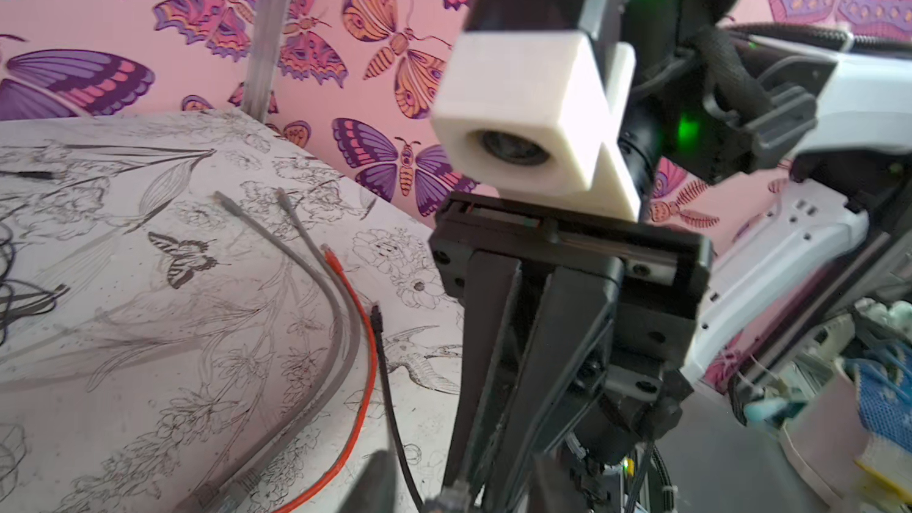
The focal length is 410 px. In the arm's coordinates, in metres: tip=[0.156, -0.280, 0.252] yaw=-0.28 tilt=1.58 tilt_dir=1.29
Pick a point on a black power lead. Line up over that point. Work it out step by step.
Black power lead: pixel (377, 316)
Going straight down, the gripper lands: below the picture
Error right in the picture ≈ -0.008 m
Error up in the picture ≈ 0.348 m
Picture right, in the arm's axes = (cos(yaw), sin(yaw)) = (cos(-0.28), sin(-0.28)) = (0.961, -0.276)
Picture up, in the arm's axes = (-sin(yaw), cos(yaw)) = (0.276, 0.961)
Move = error right × picture right + error up × picture up = -0.008 × (0.961, -0.276) + 0.348 × (0.276, 0.961) = (0.088, 0.337) m
New position = tip + move = (0.156, -0.280) + (0.088, 0.337) = (0.244, 0.057) m
Distance to move = √(0.088² + 0.337²) = 0.348 m
Lined up to begin with (within 0.02 m)? 0.348 ≥ 0.02, so no
